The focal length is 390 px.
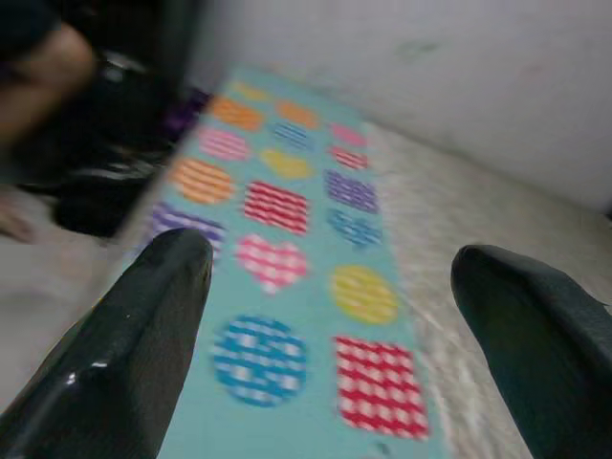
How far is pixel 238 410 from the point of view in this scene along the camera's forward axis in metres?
0.417

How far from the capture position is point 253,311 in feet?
1.737

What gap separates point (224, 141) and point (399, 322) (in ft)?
1.718

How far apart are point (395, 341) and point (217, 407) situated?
29.6 cm

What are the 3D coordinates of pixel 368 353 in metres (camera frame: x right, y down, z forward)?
(0.084, 0.174, 0.556)

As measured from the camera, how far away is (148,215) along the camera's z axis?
23.06 inches

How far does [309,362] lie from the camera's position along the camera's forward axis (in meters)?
0.502

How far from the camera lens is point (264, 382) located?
0.455 m

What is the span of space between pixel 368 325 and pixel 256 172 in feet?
1.285

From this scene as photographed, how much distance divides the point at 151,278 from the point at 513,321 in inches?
2.77

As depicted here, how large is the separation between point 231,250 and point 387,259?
31.8 centimetres

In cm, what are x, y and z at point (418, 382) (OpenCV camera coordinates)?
(15.5, 21.5, 55.5)

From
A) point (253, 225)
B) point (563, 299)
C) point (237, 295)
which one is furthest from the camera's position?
point (253, 225)

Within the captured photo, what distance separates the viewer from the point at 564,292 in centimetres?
7.1

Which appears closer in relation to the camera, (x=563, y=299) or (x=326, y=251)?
(x=563, y=299)

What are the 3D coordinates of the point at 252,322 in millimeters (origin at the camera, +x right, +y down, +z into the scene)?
(-75, 121, 515)

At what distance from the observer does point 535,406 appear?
70 millimetres

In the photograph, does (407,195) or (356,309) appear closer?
(356,309)

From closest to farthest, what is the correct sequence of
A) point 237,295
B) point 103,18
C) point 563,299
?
point 563,299 < point 237,295 < point 103,18

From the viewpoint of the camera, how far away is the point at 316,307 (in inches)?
22.99

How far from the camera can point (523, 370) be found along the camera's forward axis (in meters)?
0.073

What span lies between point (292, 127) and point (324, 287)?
0.569 m

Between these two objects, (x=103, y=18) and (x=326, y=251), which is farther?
(x=103, y=18)
